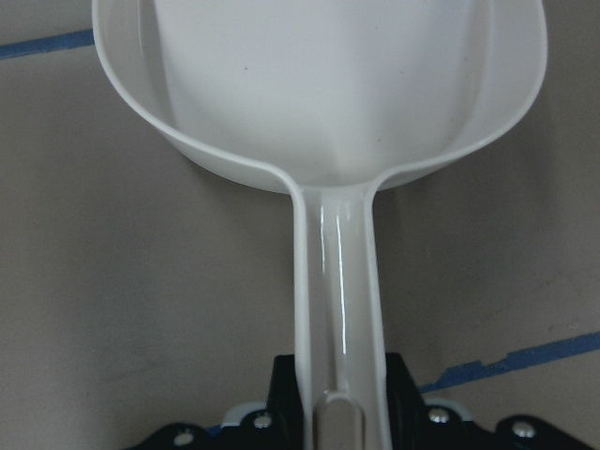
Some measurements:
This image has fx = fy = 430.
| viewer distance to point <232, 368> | 25.5 centimeters |
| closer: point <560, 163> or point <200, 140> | point <200, 140> |
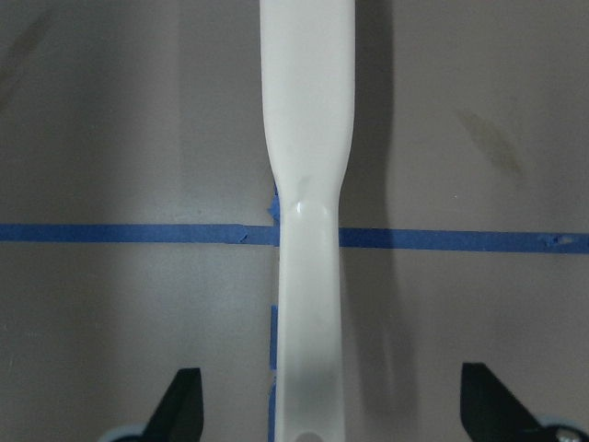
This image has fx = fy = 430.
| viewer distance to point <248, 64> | 22.6 centimeters |
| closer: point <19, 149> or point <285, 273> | point <285, 273> |
